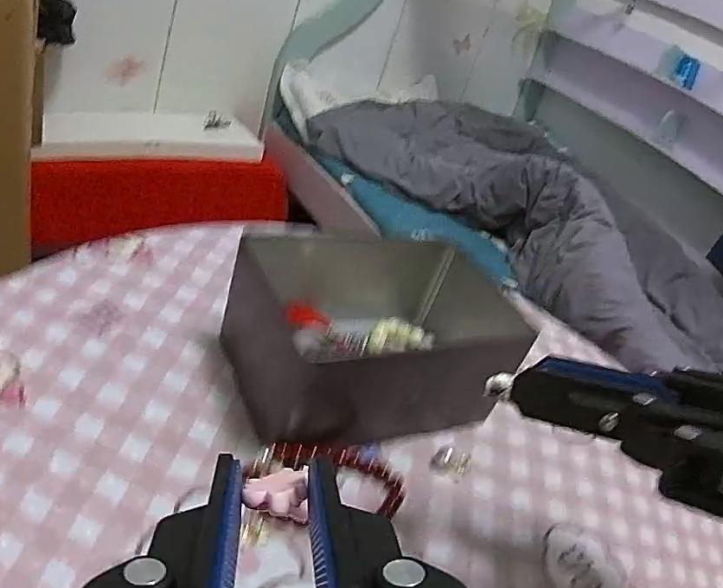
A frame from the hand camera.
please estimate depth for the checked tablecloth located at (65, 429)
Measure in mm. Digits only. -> 210
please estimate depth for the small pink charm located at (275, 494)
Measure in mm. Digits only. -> 220
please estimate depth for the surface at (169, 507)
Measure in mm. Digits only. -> 199
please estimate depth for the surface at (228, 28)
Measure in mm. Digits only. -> 1534
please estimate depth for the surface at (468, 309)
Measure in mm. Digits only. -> 329
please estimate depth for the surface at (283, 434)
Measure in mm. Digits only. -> 232
